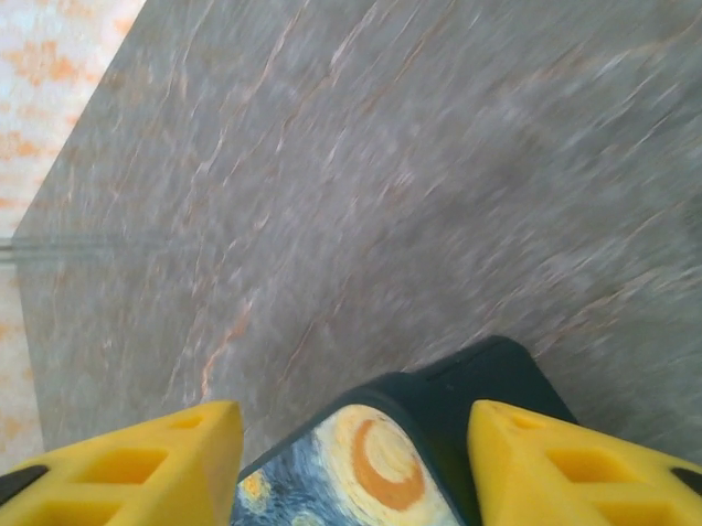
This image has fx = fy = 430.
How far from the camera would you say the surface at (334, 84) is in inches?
8

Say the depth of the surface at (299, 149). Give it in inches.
8

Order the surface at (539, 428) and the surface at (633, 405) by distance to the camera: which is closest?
surface at (539, 428)

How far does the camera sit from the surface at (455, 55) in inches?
6

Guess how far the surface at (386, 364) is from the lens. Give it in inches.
7

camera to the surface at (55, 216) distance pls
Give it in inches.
19

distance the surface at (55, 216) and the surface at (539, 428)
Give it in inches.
22

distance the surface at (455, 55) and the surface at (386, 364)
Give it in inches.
5

